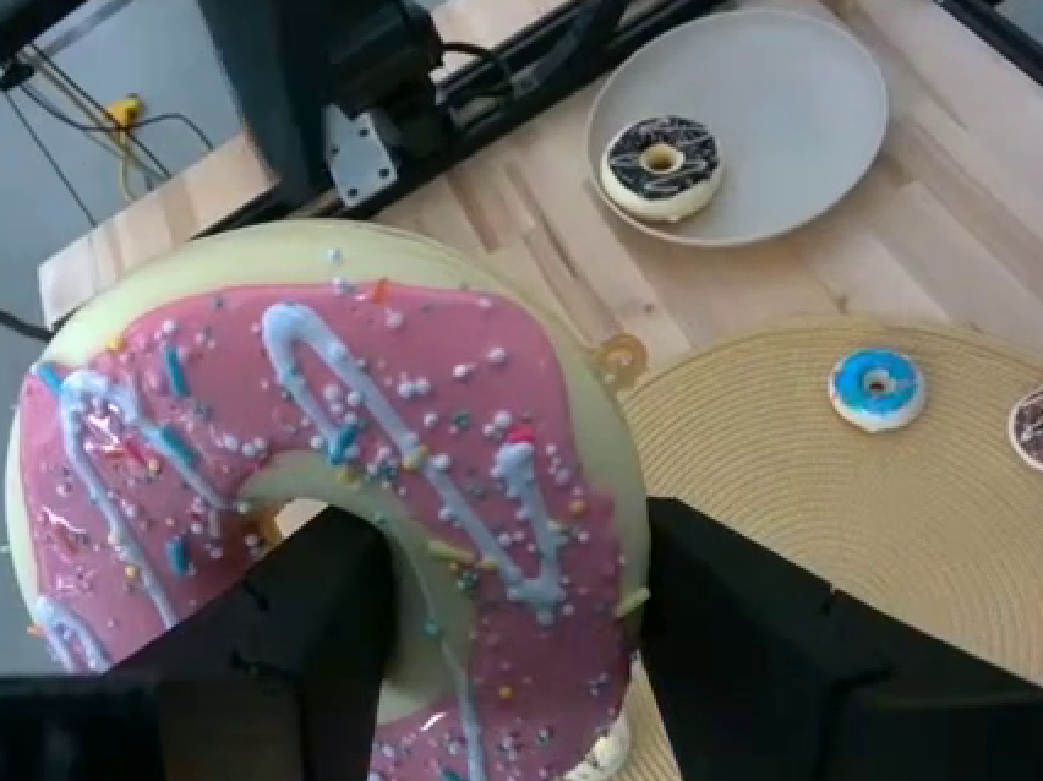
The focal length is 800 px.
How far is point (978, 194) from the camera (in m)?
0.492
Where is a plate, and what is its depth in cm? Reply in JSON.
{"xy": [762, 72], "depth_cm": 56.6}
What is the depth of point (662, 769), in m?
0.429
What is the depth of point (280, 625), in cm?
6.6
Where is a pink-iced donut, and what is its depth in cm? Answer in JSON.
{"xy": [317, 363], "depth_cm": 7.9}
